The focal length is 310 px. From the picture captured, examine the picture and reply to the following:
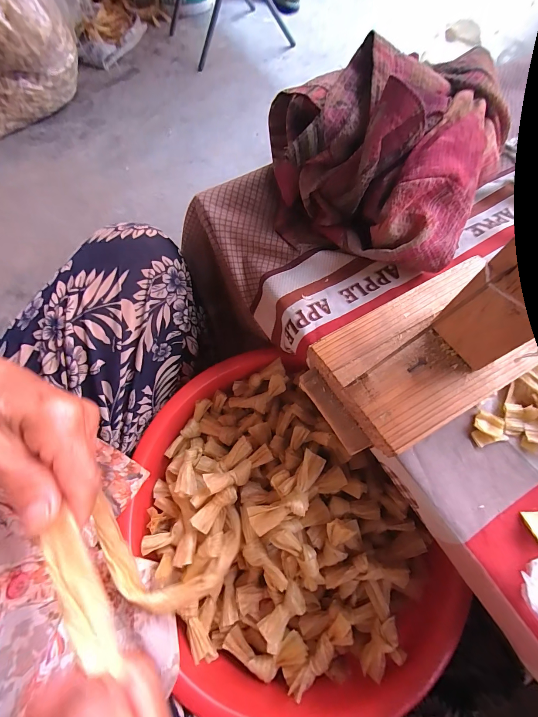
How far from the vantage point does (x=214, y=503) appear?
290 mm

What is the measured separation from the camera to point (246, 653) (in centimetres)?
27.8

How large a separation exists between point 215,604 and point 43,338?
0.287 metres

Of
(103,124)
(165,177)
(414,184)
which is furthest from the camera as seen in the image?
(103,124)

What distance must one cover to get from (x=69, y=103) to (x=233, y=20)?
2.484 ft

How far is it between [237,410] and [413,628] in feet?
0.844

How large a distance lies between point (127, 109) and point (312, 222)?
1.114 m

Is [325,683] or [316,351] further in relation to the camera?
[325,683]

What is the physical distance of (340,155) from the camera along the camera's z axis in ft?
0.821

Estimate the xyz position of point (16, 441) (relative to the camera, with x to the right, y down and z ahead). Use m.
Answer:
(-0.129, 0.043, 0.160)

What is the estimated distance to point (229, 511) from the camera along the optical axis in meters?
0.303

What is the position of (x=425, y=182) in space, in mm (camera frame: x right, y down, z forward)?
(117, -132, 233)

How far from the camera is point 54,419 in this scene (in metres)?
0.162

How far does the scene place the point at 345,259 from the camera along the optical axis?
0.942 ft

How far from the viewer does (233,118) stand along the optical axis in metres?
1.053

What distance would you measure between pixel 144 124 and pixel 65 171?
0.287 m

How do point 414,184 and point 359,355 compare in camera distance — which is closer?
point 359,355

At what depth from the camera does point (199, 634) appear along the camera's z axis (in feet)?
0.904

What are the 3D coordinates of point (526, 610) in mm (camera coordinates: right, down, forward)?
(151, 148, 183)

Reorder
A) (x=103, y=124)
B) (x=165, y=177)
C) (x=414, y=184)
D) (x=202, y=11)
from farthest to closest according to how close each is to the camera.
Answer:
(x=202, y=11), (x=103, y=124), (x=165, y=177), (x=414, y=184)

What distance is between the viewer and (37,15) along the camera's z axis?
87.1 cm

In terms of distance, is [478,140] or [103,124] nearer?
[478,140]

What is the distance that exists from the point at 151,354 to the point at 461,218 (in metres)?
0.298
